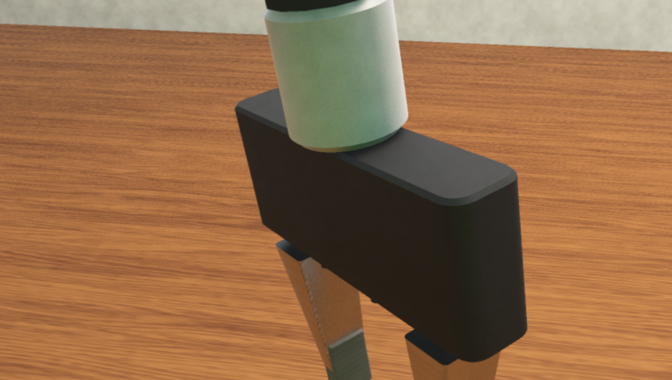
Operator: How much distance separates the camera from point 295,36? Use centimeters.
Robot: 22.8 cm or so.
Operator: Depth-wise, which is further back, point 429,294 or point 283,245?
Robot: Point 283,245, it's more distant.
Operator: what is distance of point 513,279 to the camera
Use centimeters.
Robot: Roughly 22.2 cm.
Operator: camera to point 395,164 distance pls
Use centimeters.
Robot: Roughly 22.9 cm.
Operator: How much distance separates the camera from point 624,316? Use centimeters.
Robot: Point 624,316 sits about 101.8 cm away.
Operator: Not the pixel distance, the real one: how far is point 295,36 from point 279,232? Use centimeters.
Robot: It's about 11.1 cm.
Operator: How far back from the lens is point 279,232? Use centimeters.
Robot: It's roughly 31.6 cm from the lens.
